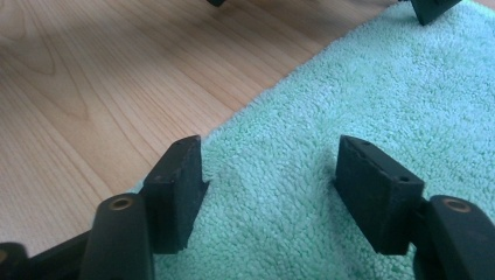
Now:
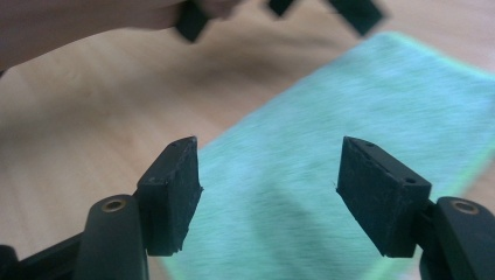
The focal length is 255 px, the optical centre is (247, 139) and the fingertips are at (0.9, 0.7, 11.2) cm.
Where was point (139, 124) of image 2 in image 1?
[102, 92]
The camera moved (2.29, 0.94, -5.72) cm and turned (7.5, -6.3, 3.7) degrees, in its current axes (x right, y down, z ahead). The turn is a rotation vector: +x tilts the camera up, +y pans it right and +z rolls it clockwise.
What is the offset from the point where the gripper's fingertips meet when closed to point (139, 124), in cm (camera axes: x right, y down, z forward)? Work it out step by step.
Match in image 1: (102, 92)
Lens distortion: small
Without the rotation = (102, 92) rotated by (-7.5, 6.3, -3.7) degrees = (137, 135)
Parallax in y = 135 - 124 = 11 px
Pixels from centre = 135 - 139 = -4 px
Depth = (focal length · move down - pixels from centre · move ahead) / parallax = (255 · 0.94 - (-4) · (-5.72)) / 11 = (239.7 - 22.88) / 11 = 216.82 / 11 = 19.7 cm
Right of the camera = (x - centre x) · depth / focal length = (139 - 247) · 19.7 / 255 = -8.3 cm
Down from the camera = (y - centre y) · depth / focal length = (124 - 139) · 19.7 / 255 = -1.2 cm
From the fingertips = (right, down, depth) - fingertips = (-8.3, -1.2, 19.7) - (0.9, 0.7, 11.2) = (-9.2, -1.9, 8.5) cm
If I closed now, would that point be between the fingertips? no
